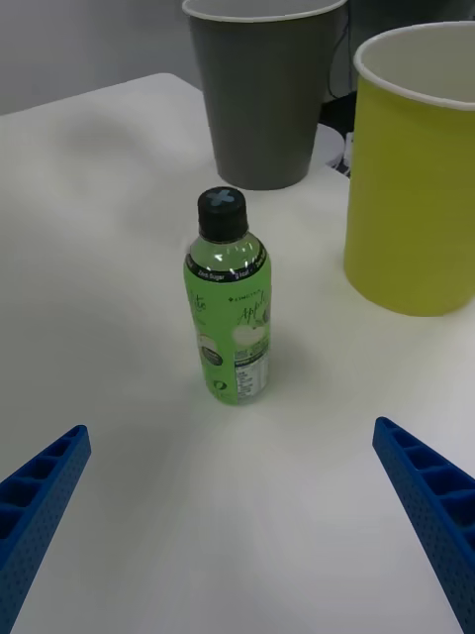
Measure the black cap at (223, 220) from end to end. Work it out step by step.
Actual size ≈ 3.4 cm
Edges: (220, 187), (225, 242)
Size in pixels = √((225 - 220)² + (242 - 187)²) = 55 px
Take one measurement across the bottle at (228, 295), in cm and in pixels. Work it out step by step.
Actual size ≈ 5.9 cm
Edges: (188, 295), (270, 295)
Size in pixels = 270 - 188 = 82 px
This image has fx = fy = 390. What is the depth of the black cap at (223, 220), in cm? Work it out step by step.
Distance = focal length · actual size / size in pixels = 390 · 3.4 / 55 = 24.1 cm
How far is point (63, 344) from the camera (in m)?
0.43
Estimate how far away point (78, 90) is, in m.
1.66
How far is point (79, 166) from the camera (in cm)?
70.1
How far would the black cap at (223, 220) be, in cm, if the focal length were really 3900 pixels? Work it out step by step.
Distance = focal length · actual size / size in pixels = 3900 · 3.4 / 55 = 241.1 cm
